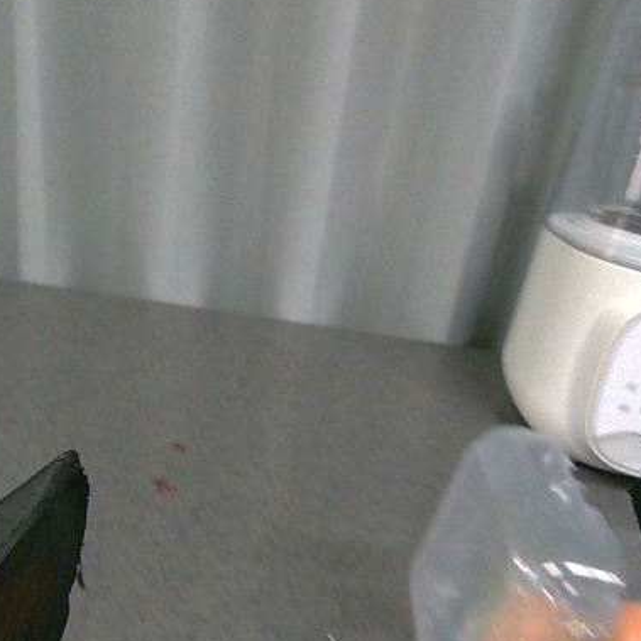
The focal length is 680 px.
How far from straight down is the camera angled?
72°
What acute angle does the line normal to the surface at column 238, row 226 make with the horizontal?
2°
